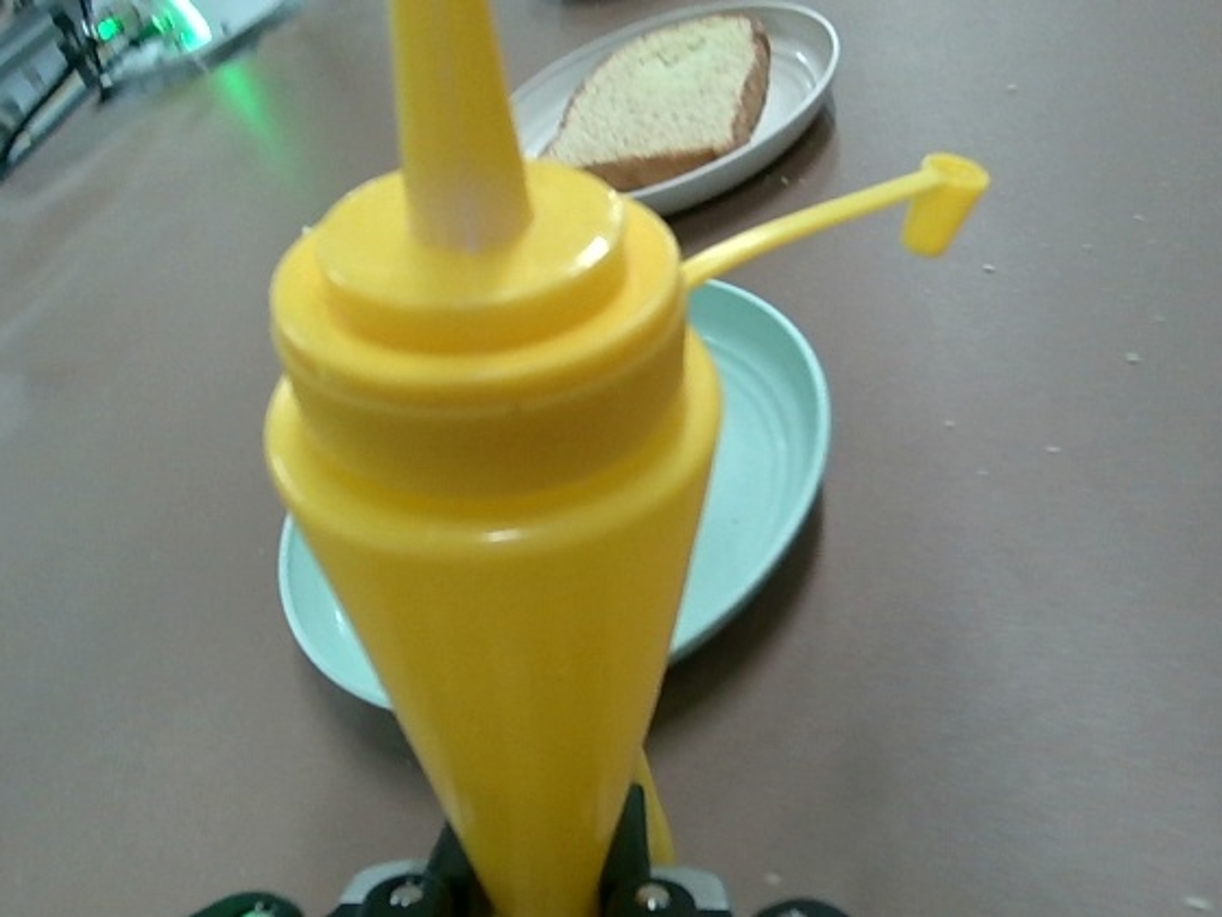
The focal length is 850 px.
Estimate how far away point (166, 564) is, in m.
0.364
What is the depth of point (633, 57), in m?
0.481
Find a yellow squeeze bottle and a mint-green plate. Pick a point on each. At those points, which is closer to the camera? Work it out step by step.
Yellow squeeze bottle: at (492, 415), depth ≈ 6.1 cm
Mint-green plate: at (773, 442), depth ≈ 28.4 cm
Compare the depths: 6.1 < 28.4
Closer: yellow squeeze bottle
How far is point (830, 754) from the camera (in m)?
0.222
